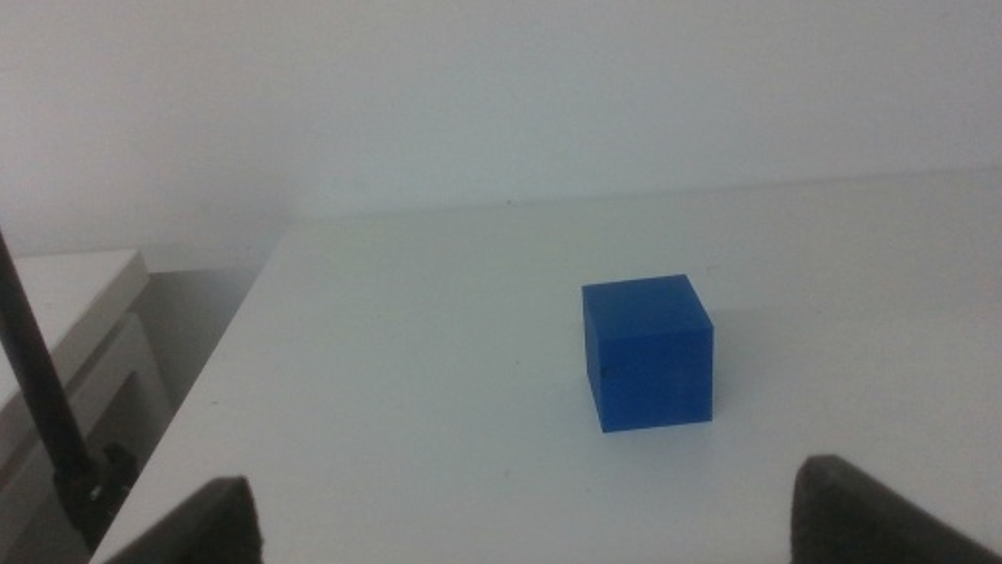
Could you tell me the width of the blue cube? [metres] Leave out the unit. 0.054
